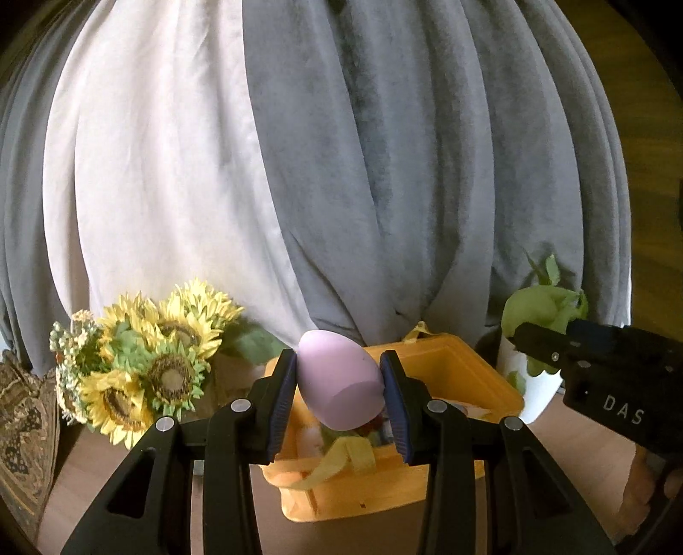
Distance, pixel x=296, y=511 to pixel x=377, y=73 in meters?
0.564
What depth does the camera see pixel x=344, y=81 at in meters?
0.254
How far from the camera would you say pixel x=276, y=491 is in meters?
0.274
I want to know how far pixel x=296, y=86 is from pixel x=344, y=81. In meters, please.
0.069
